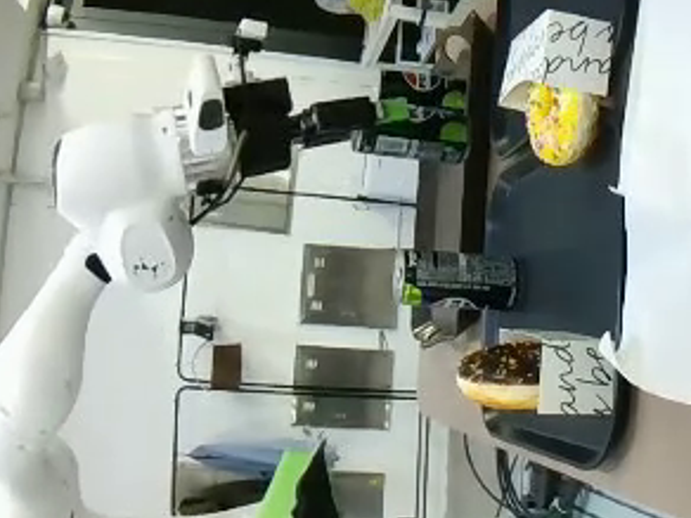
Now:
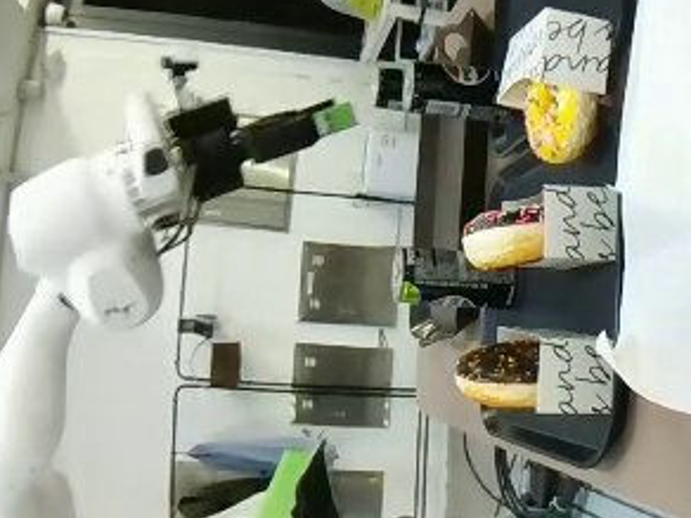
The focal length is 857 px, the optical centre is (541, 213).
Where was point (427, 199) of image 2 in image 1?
[428, 202]
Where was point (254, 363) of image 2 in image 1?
[255, 364]
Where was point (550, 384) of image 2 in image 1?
[551, 385]
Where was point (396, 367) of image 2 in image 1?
[397, 369]
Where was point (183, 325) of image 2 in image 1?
[184, 327]
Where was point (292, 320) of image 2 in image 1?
[293, 322]
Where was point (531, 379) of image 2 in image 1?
[532, 380]
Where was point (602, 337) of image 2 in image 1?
[604, 338]
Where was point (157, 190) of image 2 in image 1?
moved
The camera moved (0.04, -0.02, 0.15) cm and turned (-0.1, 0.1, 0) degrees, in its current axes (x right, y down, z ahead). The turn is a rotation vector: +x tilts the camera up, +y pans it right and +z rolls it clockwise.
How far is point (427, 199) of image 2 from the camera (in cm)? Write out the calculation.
Same point in image 1: (428, 202)
Lens distortion: small
Corrected for the turn = (428, 202) rotated by (0.1, -0.1, 0) degrees = (426, 201)
Parallax in y = 201 − 199 = 2 px, too small to triangulate
Depth by eye ≈ 116.8 cm
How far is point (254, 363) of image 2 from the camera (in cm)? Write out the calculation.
Same point in image 1: (255, 364)
Lens distortion: too large to triangulate
Depth by eye ≈ 294.3 cm
